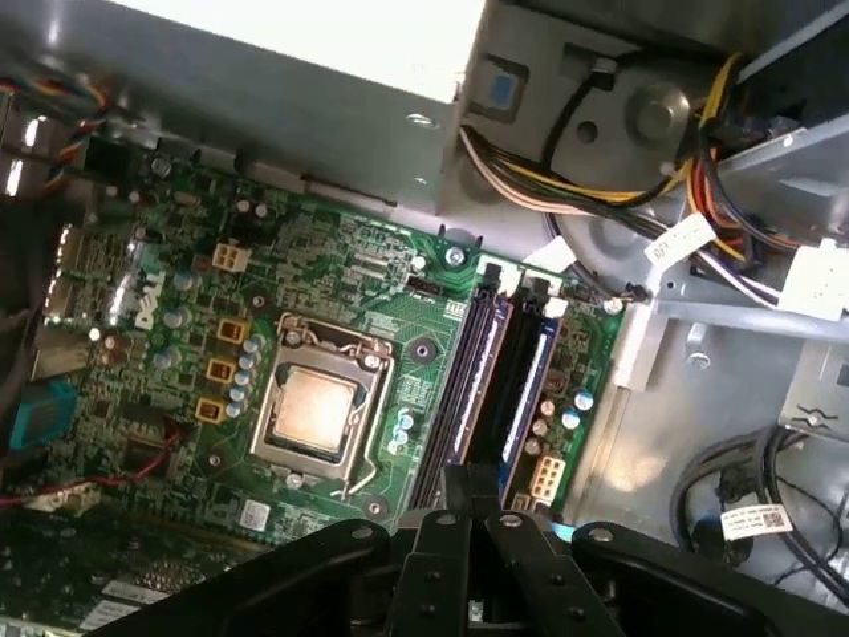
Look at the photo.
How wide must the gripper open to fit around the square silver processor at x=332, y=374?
2.0 in

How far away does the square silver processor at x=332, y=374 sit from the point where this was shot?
9.0 in

